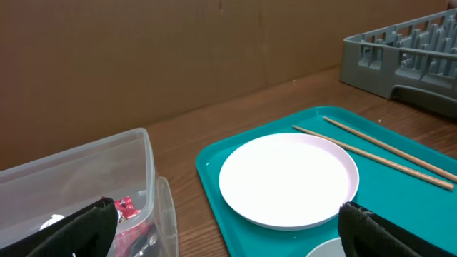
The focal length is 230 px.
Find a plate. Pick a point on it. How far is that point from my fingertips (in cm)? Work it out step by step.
Where the fingertips would meet: pixel (226, 211), depth ≈ 9.5 cm
Plate: pixel (289, 173), depth ≈ 34.0 cm
Ahead = object depth - fingertip depth = 34.0 - 9.5 = 24.5 cm
Right of the fingertips ≈ 9.0 cm
Down from the fingertips ≈ 3.2 cm
Total distance = √(ahead² + right² + down²) = √(24.5² + 9.0² + 3.2²) = 26.3 cm
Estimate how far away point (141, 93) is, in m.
0.563
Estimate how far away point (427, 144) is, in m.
0.346
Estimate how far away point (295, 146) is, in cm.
38.5
